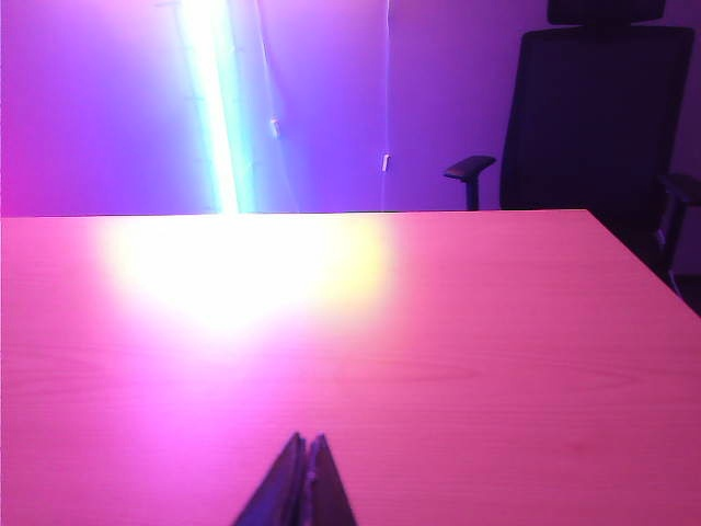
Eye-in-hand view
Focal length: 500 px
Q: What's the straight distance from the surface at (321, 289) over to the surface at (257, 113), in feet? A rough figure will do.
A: About 5 ft.
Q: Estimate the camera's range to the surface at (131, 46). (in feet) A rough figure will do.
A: About 6 ft.
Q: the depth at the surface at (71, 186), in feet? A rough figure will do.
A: About 6 ft.
